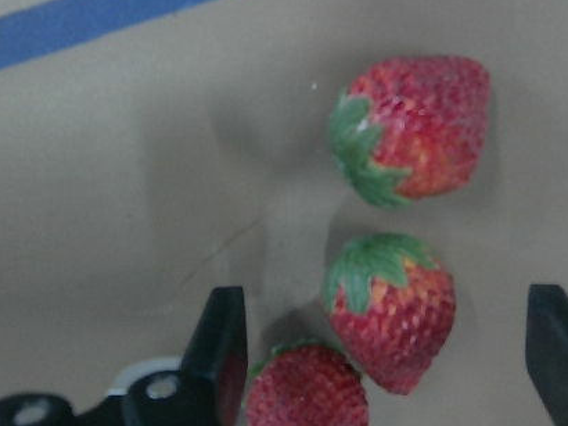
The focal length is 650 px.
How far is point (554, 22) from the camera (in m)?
0.152
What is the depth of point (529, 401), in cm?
19.0
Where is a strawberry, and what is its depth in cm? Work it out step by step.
Location: (389, 296)
Edges: (341, 254), (438, 351)
Apparent size = √((438 - 341)² + (351 - 254)²) = 137 px
True size ≈ 3.1 cm
Distance from the camera = focal length × true size / apparent size = 650 × 3.1 / 137 = 14.7 cm
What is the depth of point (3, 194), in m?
0.145
